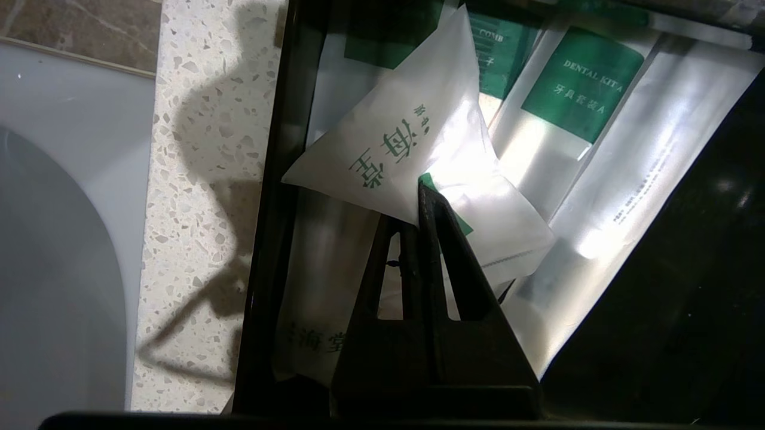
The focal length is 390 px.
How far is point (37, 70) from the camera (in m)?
0.385
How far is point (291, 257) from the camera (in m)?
0.153
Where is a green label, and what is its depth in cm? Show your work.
Position in the image: (593, 64)
Edge pixels: (548, 61), (617, 103)
Size in the image = √((617 − 548)² + (103 − 61)²) = 81 px
True size ≈ 2.8 cm
Depth = focal length × true size ÷ size in the image = 390 × 2.8 ÷ 81 = 13.5 cm
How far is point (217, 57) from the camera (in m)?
0.146
